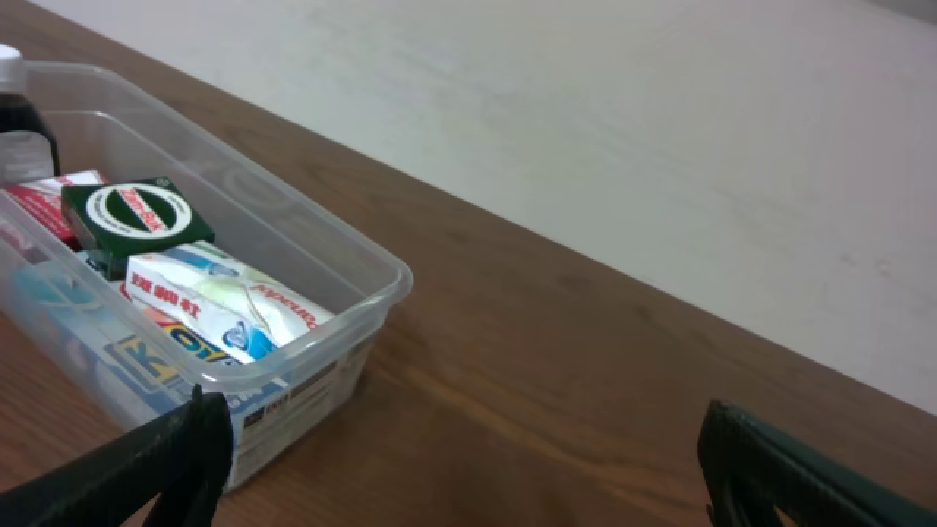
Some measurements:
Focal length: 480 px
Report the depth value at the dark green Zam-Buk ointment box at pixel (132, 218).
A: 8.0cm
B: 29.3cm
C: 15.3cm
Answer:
B: 29.3cm
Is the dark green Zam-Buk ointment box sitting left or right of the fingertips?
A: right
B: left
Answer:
B: left
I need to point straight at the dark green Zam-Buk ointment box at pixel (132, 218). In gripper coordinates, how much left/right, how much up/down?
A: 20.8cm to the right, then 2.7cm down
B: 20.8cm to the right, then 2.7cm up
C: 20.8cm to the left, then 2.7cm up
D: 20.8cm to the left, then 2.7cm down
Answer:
D: 20.8cm to the left, then 2.7cm down
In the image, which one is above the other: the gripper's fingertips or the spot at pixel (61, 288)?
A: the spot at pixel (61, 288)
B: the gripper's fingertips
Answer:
A: the spot at pixel (61, 288)
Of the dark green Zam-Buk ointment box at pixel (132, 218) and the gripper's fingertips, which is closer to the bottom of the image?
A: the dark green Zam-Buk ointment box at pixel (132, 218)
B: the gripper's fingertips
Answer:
B: the gripper's fingertips
